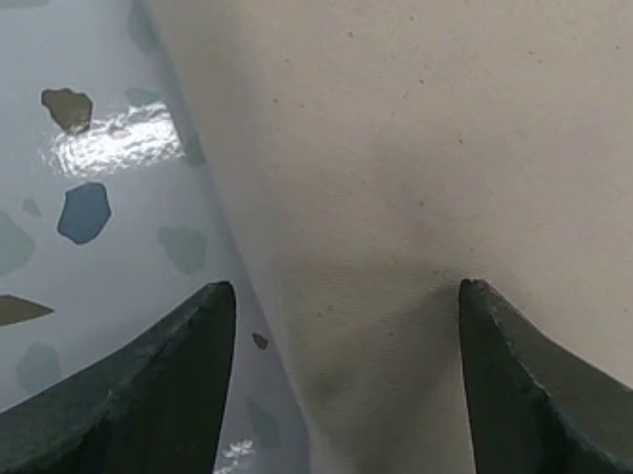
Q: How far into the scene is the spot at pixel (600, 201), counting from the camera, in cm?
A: Estimated at 16.8 centimeters.
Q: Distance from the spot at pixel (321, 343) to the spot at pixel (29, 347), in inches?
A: Estimated: 3.0 inches.
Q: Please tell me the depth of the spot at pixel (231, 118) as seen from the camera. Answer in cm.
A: 16.1 centimeters or so.
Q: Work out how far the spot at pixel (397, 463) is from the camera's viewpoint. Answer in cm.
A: Close to 16.5 centimeters.
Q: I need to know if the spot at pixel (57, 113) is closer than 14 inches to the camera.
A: Yes
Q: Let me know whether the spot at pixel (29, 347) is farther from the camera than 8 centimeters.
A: Yes
